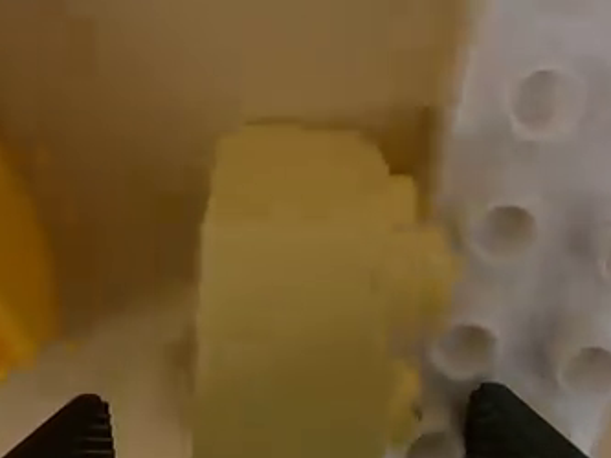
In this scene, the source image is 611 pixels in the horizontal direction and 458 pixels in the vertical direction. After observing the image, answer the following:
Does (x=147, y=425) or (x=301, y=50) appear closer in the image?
(x=301, y=50)

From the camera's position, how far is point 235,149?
0.09m

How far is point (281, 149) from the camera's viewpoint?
0.09m

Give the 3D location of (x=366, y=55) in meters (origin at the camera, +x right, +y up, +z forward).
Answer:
(0.008, 0.022, 0.090)

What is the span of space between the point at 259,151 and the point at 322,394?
0.097ft

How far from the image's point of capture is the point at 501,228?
94 mm

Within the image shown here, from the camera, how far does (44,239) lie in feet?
0.32

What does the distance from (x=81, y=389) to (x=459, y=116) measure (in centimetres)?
6.7

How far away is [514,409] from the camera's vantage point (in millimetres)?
86

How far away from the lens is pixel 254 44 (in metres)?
0.09

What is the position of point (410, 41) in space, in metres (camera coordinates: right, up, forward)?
(0.013, 0.024, 0.089)

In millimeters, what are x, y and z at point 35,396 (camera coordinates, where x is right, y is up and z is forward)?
(-40, -25, 108)

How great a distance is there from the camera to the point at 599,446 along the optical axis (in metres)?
0.12

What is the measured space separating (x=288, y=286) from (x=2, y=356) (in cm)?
3.5

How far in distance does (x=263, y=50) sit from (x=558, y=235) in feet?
0.15

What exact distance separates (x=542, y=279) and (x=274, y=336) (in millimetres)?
41

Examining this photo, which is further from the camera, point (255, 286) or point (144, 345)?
point (144, 345)

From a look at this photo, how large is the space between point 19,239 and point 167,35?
3.2 centimetres

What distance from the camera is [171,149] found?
9.4 cm

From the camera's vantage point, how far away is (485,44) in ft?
0.28
